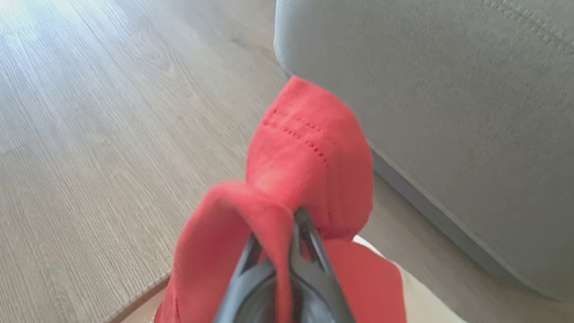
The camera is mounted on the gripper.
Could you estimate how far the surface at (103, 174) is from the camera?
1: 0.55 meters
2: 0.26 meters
1
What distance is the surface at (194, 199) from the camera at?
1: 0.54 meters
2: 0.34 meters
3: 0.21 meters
1
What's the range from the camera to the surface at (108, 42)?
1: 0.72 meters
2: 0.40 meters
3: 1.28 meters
1
